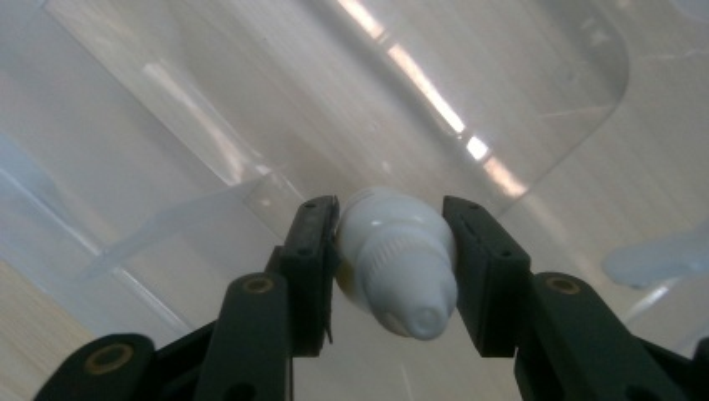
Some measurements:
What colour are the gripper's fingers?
Black
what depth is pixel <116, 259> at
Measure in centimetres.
18.1
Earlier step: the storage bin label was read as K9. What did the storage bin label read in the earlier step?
The storage bin label read K9.
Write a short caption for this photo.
A robot gripper holds a small white bottle above clear plastic containers.
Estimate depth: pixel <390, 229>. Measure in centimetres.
8.1
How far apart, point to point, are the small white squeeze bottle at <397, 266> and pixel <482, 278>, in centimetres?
1.8
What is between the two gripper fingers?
A small bottle with a ridged cap
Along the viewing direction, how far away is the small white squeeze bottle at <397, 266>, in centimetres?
7.3
